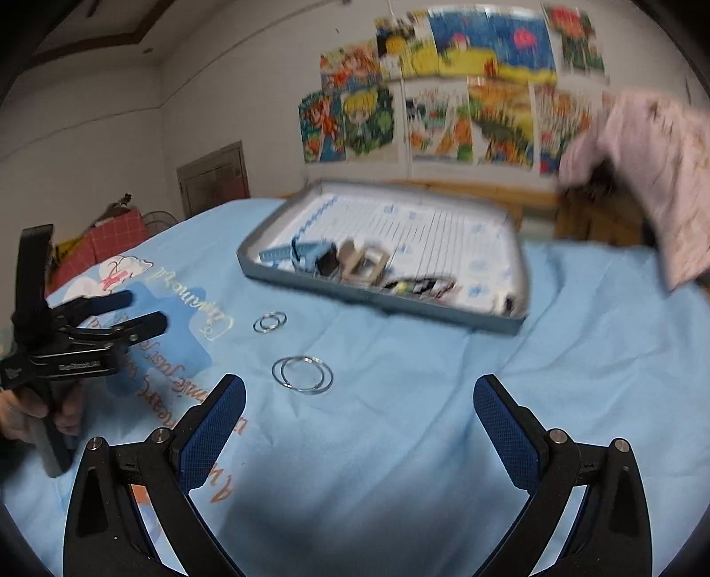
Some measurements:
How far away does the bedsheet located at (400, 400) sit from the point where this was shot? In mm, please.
197 mm
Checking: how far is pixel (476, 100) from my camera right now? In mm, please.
782 mm
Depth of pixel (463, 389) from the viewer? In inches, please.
8 in
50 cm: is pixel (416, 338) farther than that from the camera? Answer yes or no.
no
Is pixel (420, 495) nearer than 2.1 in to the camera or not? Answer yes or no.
no
